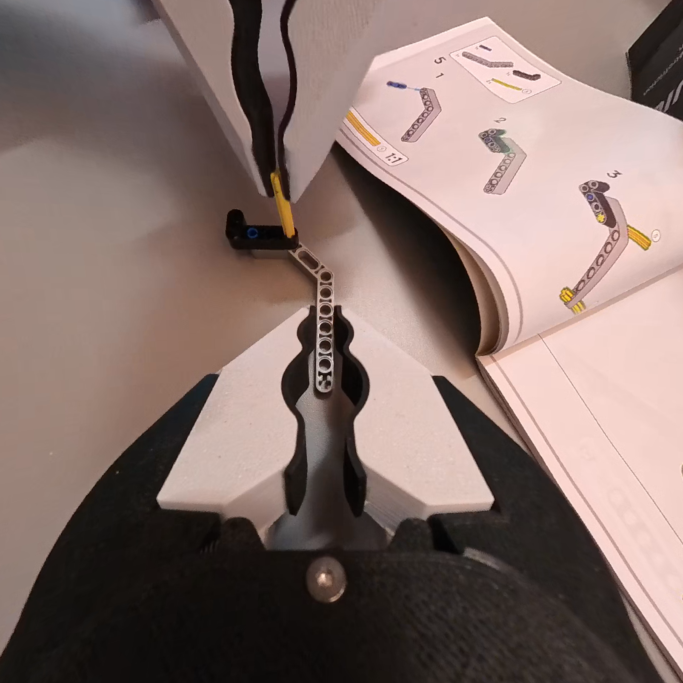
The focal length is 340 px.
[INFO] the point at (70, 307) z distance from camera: 14.9 centimeters
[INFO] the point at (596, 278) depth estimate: 12.9 centimeters
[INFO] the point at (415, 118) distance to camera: 17.8 centimeters
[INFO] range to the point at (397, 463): 7.1 centimeters
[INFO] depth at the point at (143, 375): 14.3 centimeters
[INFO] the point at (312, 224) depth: 16.8 centimeters
